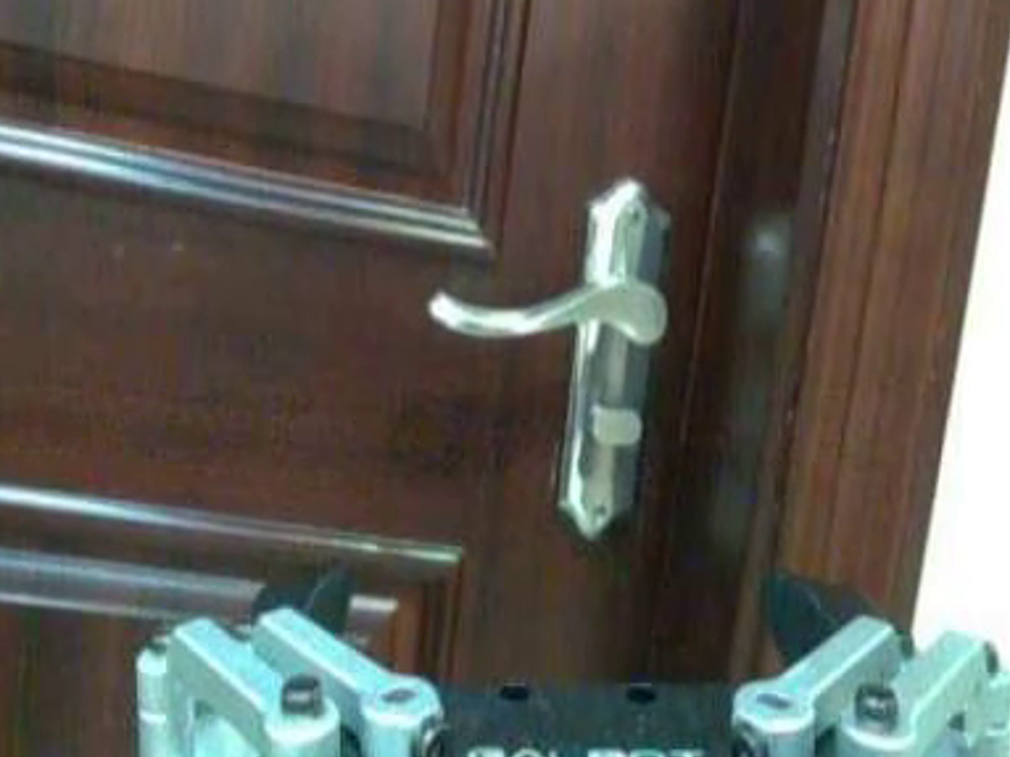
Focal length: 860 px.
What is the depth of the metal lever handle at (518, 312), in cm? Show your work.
Real size ≈ 11.4 cm
Edge pixels: (431, 312), (665, 312)
Size in pixels = 665 − 431 = 234 px
Distance from the camera = focal length × real size / size in pixels = 860 × 11.4 / 234 = 41.9 cm
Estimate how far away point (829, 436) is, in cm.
36.8
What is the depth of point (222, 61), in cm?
42.2
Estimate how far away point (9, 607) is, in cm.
43.0
